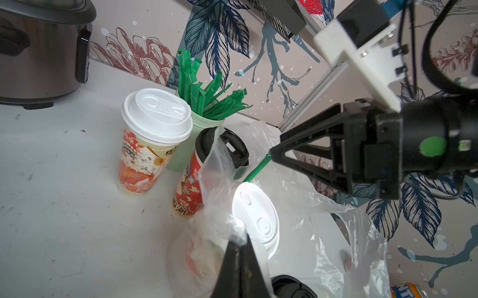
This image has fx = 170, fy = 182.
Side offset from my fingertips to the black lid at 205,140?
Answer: left 4.6 centimetres
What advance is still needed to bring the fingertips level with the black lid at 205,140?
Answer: roughly 15.2 centimetres
